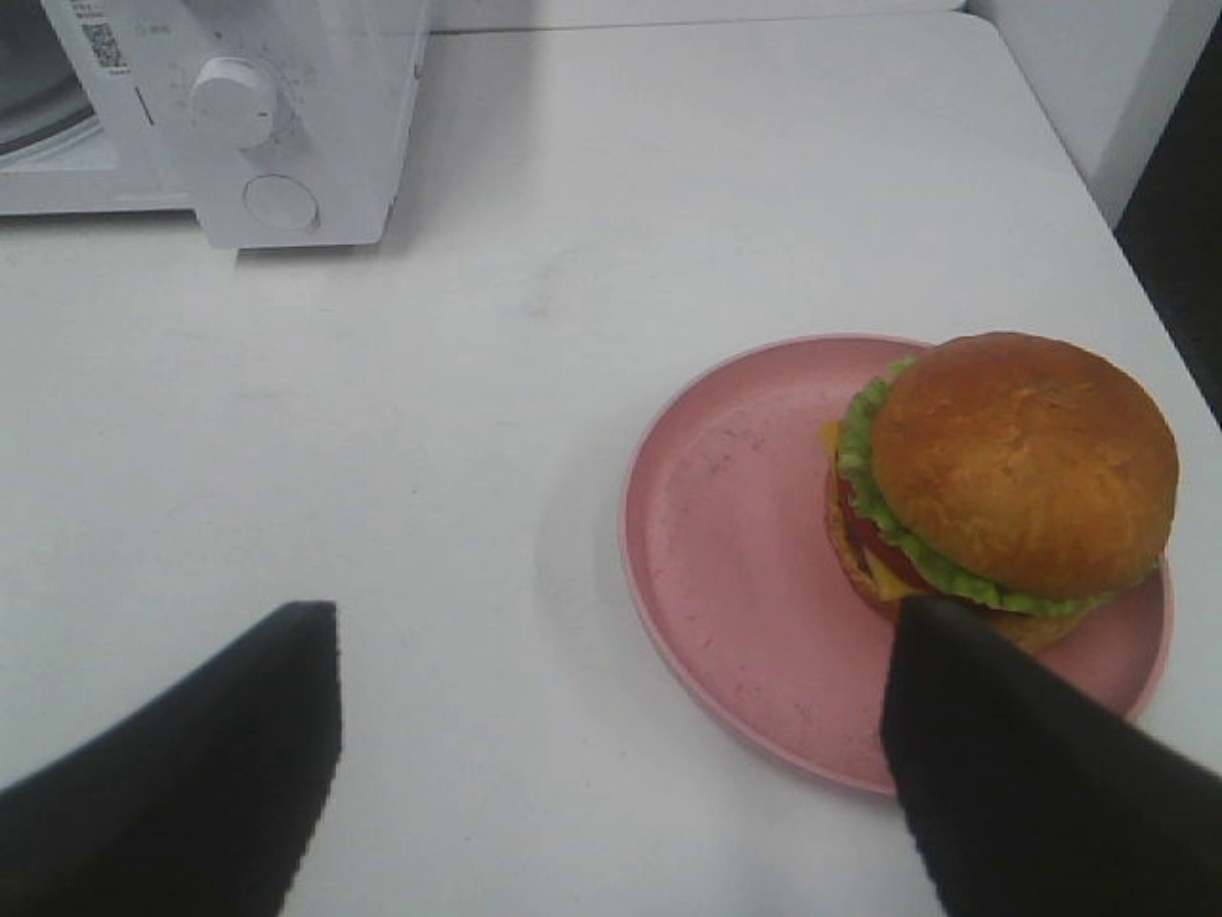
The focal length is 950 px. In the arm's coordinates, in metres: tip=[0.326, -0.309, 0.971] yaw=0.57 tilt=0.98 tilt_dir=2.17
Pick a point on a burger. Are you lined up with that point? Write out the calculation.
Burger: at (1011, 469)
Going straight down, the gripper lands: below the picture
Offset right in the picture ≈ 0.118 m
Offset up in the picture ≈ 0.108 m
Picture right, in the arm's axes = (cos(yaw), sin(yaw)) = (cos(0.57), sin(0.57)) = (0.842, 0.540)
Picture up, in the arm's axes = (-sin(yaw), cos(yaw)) = (-0.540, 0.842)
Move = offset right * picture right + offset up * picture up = 0.118 * (0.842, 0.540) + 0.108 * (-0.540, 0.842) = (0.041, 0.155) m
New position = tip + move = (0.326, -0.309) + (0.041, 0.155) = (0.367, -0.154) m
Length of the move = sqrt(0.041^2 + 0.155^2) = 0.160 m
Lined up (within 0.02 m)? 0.160 >= 0.02, so no
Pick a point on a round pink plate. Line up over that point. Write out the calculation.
Round pink plate: at (737, 537)
Going straight down, the gripper lands: below the picture
Offset right in the picture ≈ 0.050 m
Offset up in the picture ≈ 0.145 m
Picture right, in the arm's axes = (cos(yaw), sin(yaw)) = (cos(0.57), sin(0.57)) = (0.842, 0.540)
Picture up, in the arm's axes = (-sin(yaw), cos(yaw)) = (-0.540, 0.842)
Move = offset right * picture right + offset up * picture up = 0.050 * (0.842, 0.540) + 0.145 * (-0.540, 0.842) = (-0.036, 0.149) m
New position = tip + move = (0.326, -0.309) + (-0.036, 0.149) = (0.290, -0.160) m
Length of the move = sqrt((-0.036)^2 + 0.149^2) = 0.153 m
Lined up before moving (within 0.02 m)? 0.153 >= 0.02, so no
